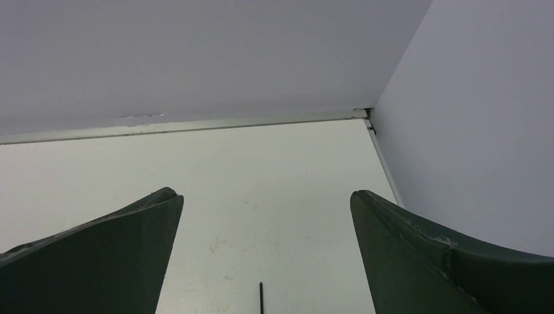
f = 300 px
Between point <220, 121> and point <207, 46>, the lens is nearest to point <207, 46>.
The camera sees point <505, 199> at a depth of 15 in.
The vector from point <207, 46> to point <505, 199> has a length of 19 in.
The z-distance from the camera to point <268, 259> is 19 in.
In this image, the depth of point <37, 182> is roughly 20 in.
